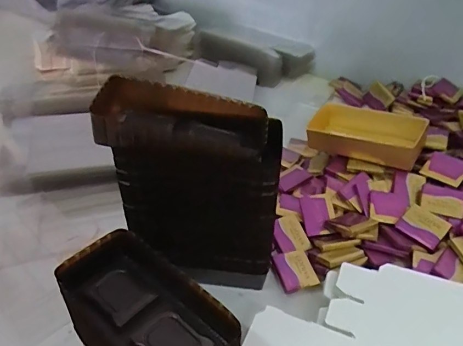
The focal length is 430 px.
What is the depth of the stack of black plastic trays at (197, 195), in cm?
33.1
